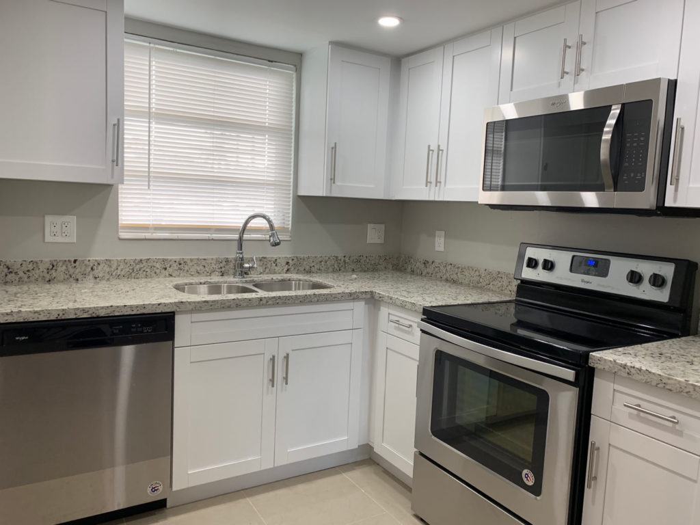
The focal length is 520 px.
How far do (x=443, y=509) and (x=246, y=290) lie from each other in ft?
4.47

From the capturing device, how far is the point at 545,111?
1.98 m

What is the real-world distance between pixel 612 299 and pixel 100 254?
2.24 metres

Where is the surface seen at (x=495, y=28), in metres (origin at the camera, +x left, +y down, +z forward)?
(-0.64, -1.03, 2.31)

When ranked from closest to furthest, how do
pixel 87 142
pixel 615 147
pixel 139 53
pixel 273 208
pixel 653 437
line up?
pixel 653 437
pixel 615 147
pixel 87 142
pixel 139 53
pixel 273 208

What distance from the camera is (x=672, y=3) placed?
166 centimetres

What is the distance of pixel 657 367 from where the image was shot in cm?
142

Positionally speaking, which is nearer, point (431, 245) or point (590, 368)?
point (590, 368)

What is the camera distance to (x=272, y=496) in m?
2.36

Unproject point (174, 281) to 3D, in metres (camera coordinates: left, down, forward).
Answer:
(0.85, 0.09, 2.55)

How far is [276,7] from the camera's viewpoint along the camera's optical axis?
223 centimetres

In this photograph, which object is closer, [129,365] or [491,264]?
[129,365]

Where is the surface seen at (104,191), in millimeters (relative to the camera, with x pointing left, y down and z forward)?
(1153, -332, 2461)

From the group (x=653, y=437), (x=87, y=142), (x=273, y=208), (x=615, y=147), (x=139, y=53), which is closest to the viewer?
(x=653, y=437)

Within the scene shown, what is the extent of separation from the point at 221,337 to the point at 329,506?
0.88 m

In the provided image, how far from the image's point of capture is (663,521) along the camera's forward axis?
1.39 metres

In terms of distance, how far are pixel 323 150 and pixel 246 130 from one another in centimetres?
45

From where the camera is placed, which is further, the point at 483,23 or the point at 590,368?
the point at 483,23

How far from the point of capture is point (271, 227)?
2656mm

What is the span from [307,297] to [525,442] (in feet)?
3.61

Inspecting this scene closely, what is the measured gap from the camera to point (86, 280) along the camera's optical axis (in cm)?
243

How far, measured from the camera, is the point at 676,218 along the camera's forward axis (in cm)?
193

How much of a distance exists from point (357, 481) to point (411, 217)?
1578 mm
